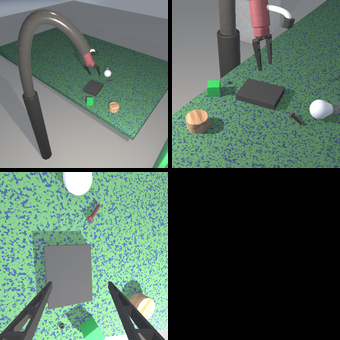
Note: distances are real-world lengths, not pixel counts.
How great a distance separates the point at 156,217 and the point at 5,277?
0.375 metres

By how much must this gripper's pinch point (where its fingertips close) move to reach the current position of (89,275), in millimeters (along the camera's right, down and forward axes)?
(14, 6, 90)

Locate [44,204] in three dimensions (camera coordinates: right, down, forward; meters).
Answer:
(-0.074, -0.097, 0.192)

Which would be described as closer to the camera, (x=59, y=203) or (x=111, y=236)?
(x=59, y=203)

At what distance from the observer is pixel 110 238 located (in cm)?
23.9

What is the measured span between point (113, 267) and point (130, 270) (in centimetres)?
5.2

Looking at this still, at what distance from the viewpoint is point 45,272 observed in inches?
7.20

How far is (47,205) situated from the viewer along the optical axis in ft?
0.635

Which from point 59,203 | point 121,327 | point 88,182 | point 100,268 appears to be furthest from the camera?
point 121,327

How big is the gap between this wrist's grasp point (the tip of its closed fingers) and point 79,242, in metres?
0.118

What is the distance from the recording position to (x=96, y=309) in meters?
0.242

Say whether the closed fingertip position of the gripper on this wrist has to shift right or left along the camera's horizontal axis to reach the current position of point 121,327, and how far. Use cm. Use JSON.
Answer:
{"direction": "right", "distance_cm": 10.2}

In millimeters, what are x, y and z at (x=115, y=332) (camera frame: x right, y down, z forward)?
(81, 196, 263)

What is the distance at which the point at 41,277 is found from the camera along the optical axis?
200 millimetres

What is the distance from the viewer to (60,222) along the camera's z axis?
0.203 meters

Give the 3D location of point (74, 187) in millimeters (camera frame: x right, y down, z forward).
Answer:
(-15, -114, 170)

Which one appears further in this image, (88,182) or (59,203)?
(59,203)

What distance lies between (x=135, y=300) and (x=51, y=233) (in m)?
0.250

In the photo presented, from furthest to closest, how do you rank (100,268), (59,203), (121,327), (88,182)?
1. (121,327)
2. (100,268)
3. (59,203)
4. (88,182)

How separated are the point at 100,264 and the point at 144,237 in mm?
141

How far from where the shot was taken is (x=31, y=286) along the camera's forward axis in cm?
19.6

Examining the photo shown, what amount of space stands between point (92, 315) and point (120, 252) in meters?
0.163

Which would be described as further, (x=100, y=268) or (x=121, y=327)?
(x=121, y=327)

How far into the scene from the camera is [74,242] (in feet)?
0.703

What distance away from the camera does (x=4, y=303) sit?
0.184m

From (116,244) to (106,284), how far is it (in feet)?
0.323
